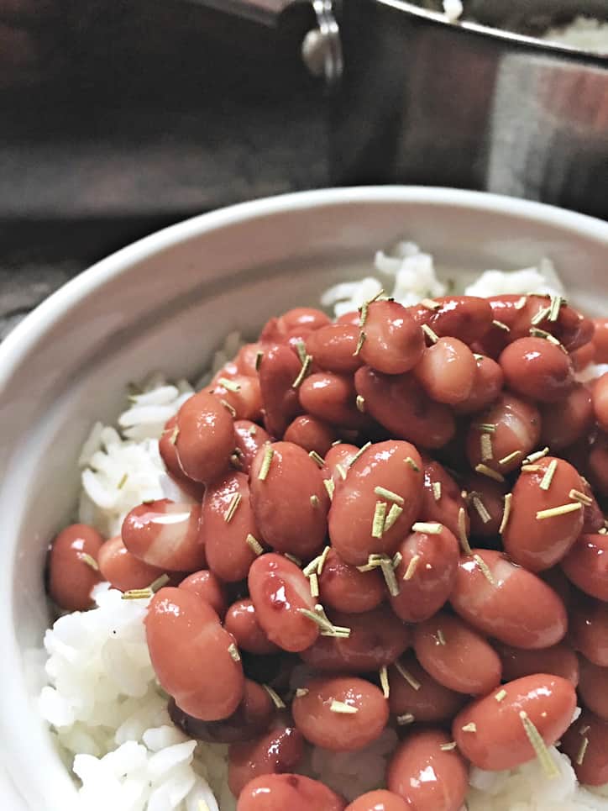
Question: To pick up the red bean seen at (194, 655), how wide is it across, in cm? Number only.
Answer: 0.8

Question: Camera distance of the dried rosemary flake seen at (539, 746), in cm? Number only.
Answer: 12.4

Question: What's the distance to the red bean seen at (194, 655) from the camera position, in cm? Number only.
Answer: 12.7

